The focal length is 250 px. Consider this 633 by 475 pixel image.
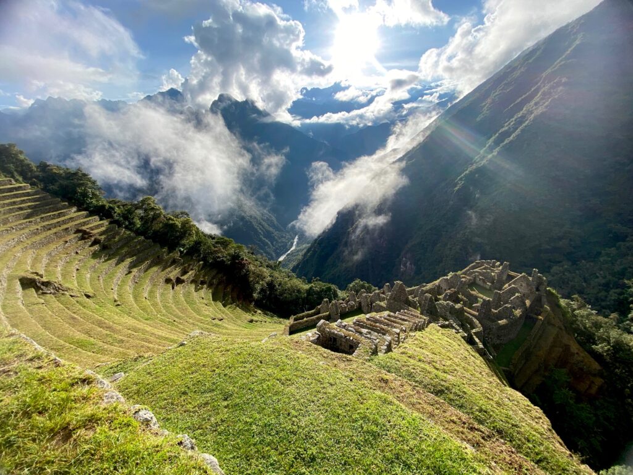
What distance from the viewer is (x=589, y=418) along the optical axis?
20.1m

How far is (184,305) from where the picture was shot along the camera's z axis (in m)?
30.8

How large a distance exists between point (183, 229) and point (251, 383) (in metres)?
44.3

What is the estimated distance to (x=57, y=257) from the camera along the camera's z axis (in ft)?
94.2

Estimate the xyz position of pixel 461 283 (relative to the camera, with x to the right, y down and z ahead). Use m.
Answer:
(18.68, 5.98, 32.77)

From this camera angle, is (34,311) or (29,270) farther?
(29,270)

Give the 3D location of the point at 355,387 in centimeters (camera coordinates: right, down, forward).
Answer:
(137, 530, 895)

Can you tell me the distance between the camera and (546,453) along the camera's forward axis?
8.42 meters

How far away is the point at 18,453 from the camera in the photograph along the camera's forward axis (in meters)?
4.47

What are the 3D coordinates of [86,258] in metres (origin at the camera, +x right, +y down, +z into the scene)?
(-28.19, 2.64, 31.05)

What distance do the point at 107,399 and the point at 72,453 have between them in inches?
92.7

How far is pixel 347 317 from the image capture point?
24.1 m

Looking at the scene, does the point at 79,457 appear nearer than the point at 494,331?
Yes

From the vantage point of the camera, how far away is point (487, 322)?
78.5 feet

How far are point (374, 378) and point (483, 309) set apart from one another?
19.9 metres

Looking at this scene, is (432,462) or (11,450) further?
(432,462)

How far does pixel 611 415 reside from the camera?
22427 millimetres

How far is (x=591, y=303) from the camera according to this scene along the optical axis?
7149 cm

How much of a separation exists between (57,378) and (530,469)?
13.6m

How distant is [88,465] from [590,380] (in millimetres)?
38771

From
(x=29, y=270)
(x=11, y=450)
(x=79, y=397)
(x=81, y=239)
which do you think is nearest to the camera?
(x=11, y=450)

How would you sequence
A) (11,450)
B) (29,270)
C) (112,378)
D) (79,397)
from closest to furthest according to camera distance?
(11,450)
(79,397)
(112,378)
(29,270)

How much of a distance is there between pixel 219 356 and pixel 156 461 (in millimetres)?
6060
